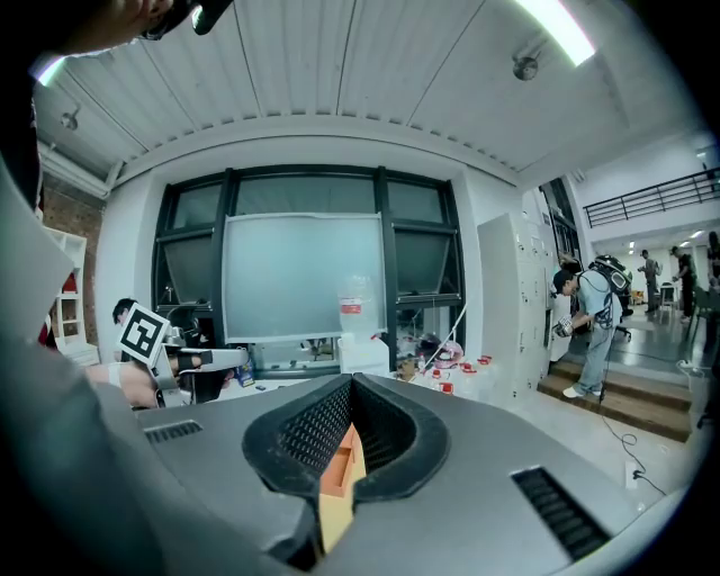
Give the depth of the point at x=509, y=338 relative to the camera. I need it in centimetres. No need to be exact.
118 centimetres.
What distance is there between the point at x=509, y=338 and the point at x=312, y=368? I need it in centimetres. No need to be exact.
189 centimetres.
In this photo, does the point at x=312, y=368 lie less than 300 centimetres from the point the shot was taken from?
Yes.
